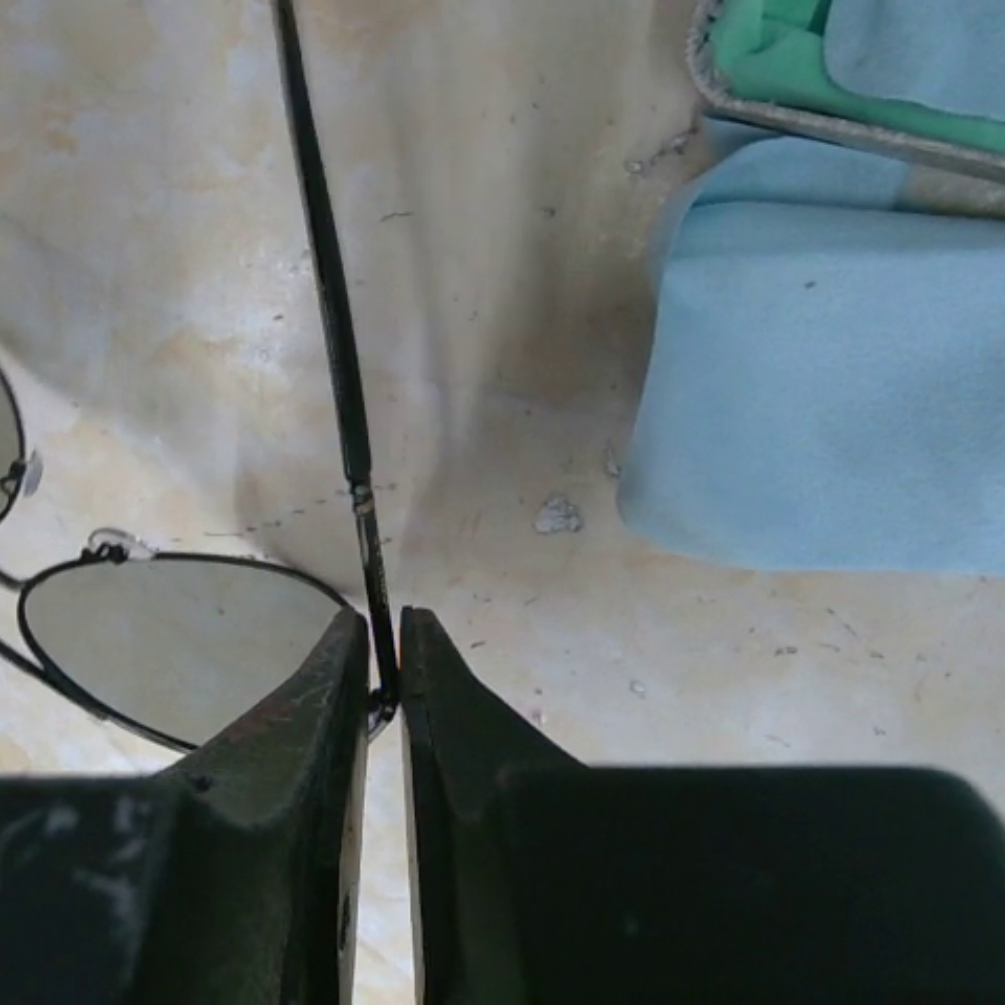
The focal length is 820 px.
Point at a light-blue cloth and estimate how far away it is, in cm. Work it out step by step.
Position in the image: (863, 388)
Opposite edges: (848, 569), (862, 152)
Apparent size = √((862 − 848)² + (569 − 152)²) = 417 px
Physical size ≈ 6.1 cm
Depth = focal length × physical size ÷ apparent size = 820 × 6.1 ÷ 417 = 12.0 cm
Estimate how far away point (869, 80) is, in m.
0.105
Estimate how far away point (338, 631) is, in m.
0.129
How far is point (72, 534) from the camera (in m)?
0.199
